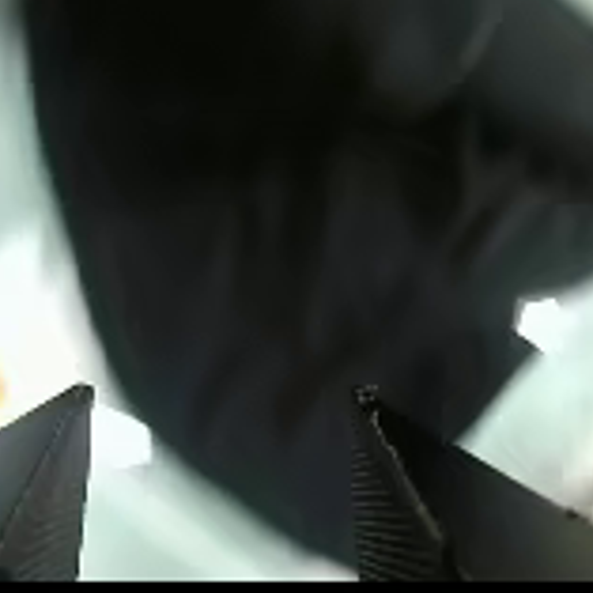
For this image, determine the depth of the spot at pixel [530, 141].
~46.4 cm
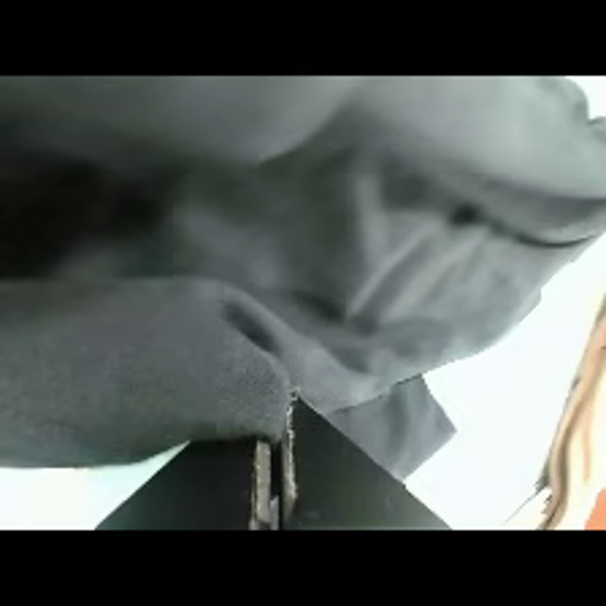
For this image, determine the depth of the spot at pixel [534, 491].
~58.7 cm
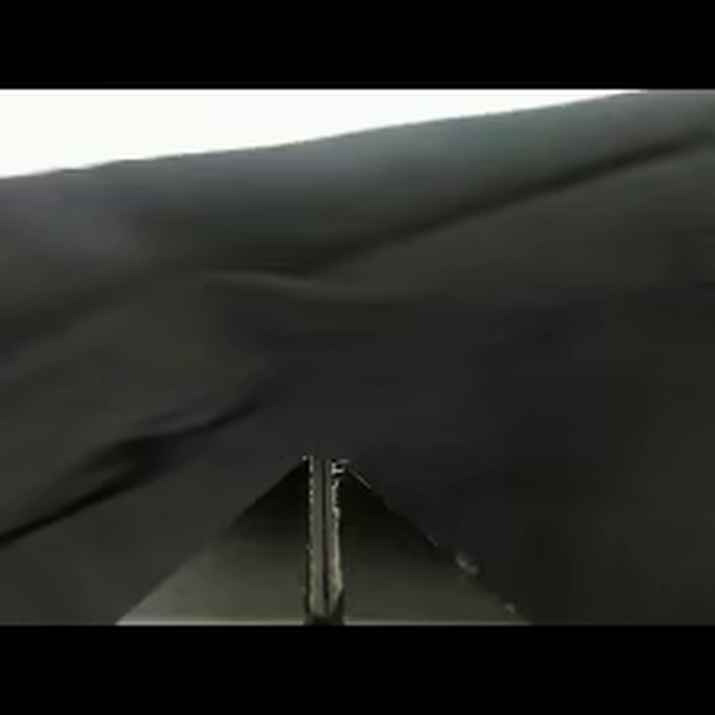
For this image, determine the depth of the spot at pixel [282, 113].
~26.5 cm
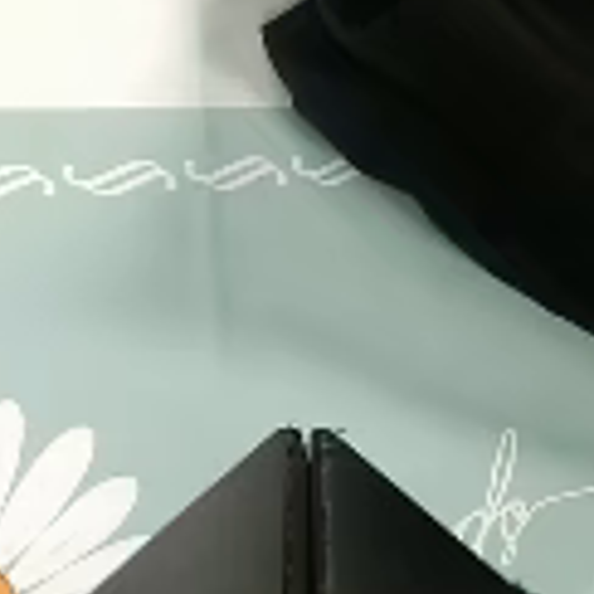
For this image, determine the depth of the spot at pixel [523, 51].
~36.7 cm
